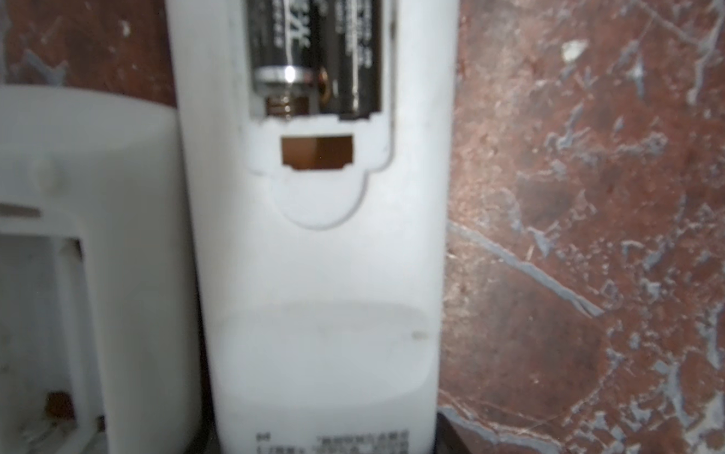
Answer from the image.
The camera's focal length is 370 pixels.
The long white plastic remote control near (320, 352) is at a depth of 7.0 centimeters.
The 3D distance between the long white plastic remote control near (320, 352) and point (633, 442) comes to 9.7 centimeters.
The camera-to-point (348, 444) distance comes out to 7.6 centimeters.
